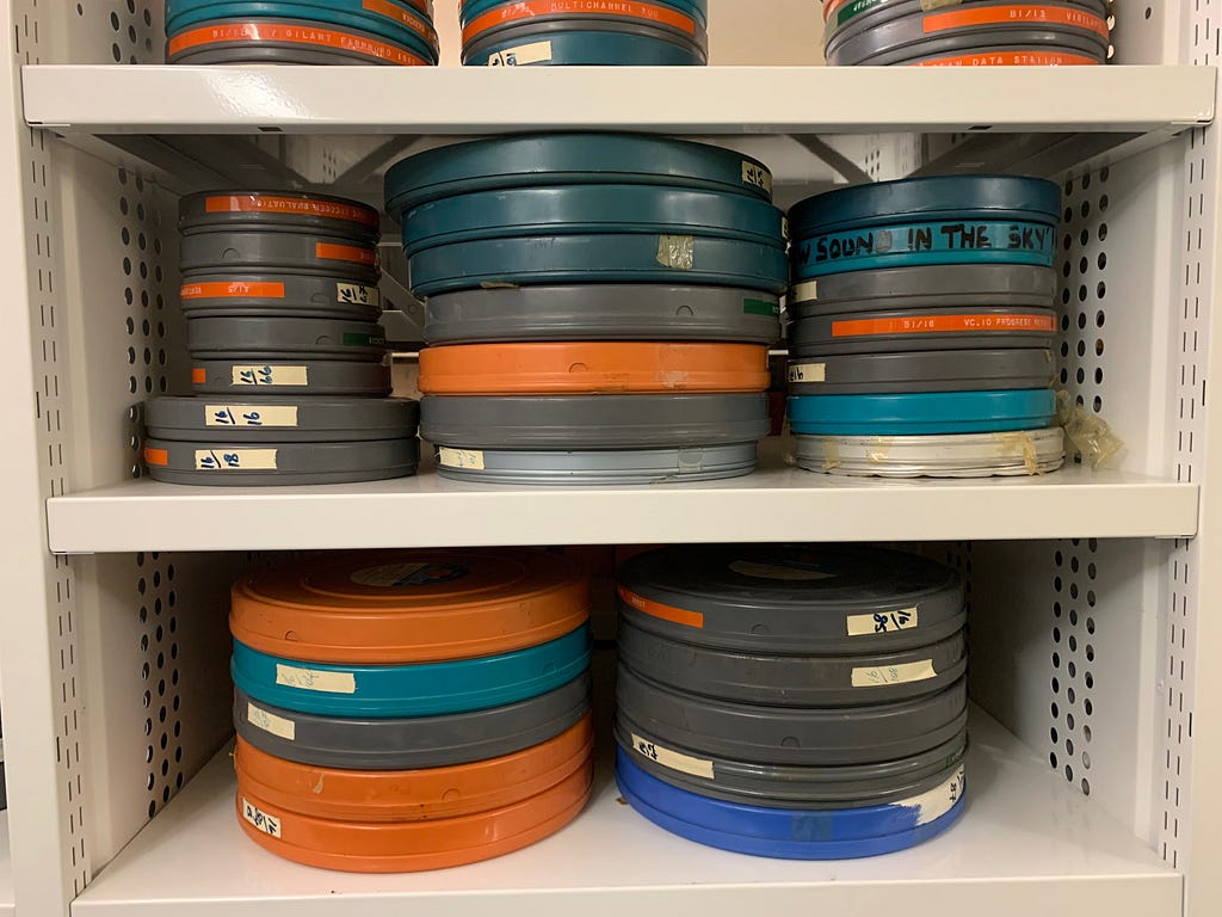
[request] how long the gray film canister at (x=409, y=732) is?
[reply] 0.310 m.
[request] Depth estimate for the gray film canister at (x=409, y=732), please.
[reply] 0.911 m.
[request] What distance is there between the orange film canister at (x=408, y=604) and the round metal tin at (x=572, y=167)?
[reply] 0.414 m.
